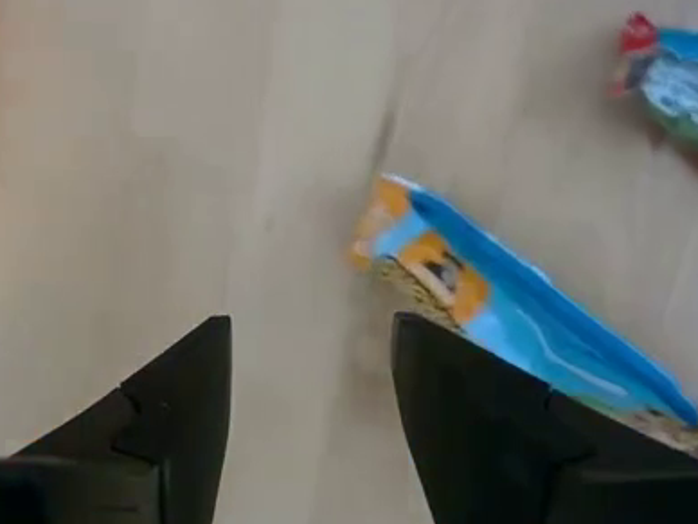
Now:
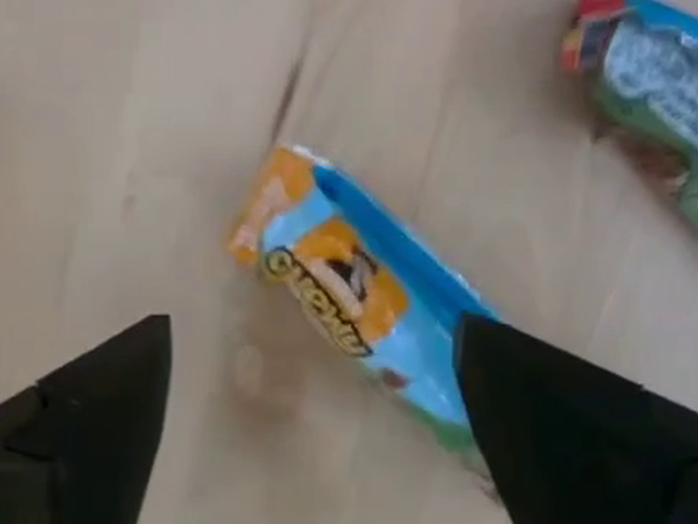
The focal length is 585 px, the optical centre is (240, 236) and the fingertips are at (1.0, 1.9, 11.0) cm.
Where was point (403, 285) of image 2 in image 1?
[485, 278]
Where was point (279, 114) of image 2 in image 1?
[379, 150]
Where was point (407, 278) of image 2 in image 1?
[488, 273]
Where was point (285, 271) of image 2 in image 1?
[392, 272]
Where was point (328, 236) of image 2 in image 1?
[423, 245]
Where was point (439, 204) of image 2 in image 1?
[518, 210]
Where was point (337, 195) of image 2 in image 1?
[428, 212]
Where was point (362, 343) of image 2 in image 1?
[456, 324]
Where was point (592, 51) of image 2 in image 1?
[636, 79]
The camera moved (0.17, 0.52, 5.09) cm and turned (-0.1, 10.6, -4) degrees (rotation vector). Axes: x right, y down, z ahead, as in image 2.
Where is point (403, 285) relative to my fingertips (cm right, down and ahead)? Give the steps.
In image 1: (485, 278)
Lens distortion: small
Corrected for the turn = (485, 278) rotated by (0.1, -10.6, 4) degrees = (363, 287)
Disparity in x = 363 - 403 = -40 px
Pixels from centre = 363 - 240 = 123 px
Depth = (focal length · move right - pixels from centre · move ahead) / disparity = (585 · 0.17 - 123 · 5.09) / (-40) = (99.45 - 626.07) / (-40) = -526.62 / (-40) = 13.2 cm
Right of the camera = (x - centre x) · depth / focal length = (403 - 240) · 13.2 / 585 = 3.7 cm
Down from the camera = (y - centre y) · depth / focal length = (285 - 236) · 13.2 / 585 = 1.1 cm
Offset = (right, down, depth) - fingertips = (3.7, 1.1, 13.2) - (1.0, 1.9, 11.0) = (2.7, -0.8, 2.2) cm
If I closed now, would that point be between the fingertips? no
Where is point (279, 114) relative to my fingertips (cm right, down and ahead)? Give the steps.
In image 1: (379, 150)
Lens distortion: small
Corrected for the turn = (379, 150) rotated by (0.1, -10.6, 4) degrees = (274, 157)
Disparity in y = 157 - 114 = 43 px
Pixels from centre = 157 - 236 = -79 px
Depth = (focal length · move down - pixels from centre · move ahead) / disparity = (585 · 0.52 - (-79) · 5.09) / 43 = (304.2 - (-402.11)) / 43 = 706.31 / 43 = 16.4 cm
Right of the camera = (x - centre x) · depth / focal length = (279 - 240) · 16.4 / 585 = 1.1 cm
Down from the camera = (y - centre y) · depth / focal length = (114 - 236) · 16.4 / 585 = -3.4 cm
Offset = (right, down, depth) - fingertips = (1.1, -3.4, 16.4) - (1.0, 1.9, 11.0) = (0.1, -5.3, 5.4) cm
If I closed now, would that point be between the fingertips? no
